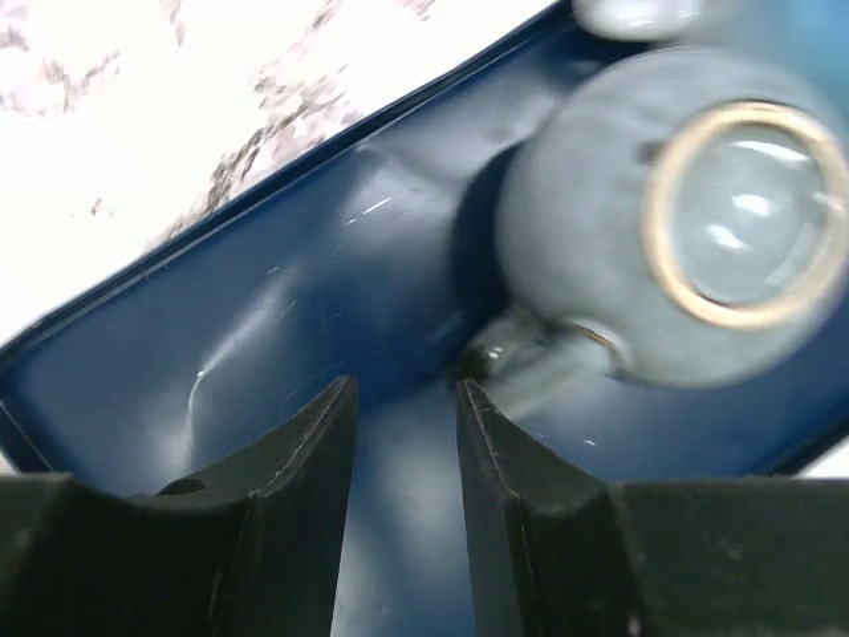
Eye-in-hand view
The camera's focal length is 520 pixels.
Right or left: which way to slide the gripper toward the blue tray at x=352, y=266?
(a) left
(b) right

(a)

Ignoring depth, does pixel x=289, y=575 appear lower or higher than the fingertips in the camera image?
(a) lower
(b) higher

(a)

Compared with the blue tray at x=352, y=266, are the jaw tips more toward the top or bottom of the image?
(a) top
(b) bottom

(b)

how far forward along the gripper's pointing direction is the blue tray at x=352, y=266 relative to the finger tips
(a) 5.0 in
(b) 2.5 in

(b)

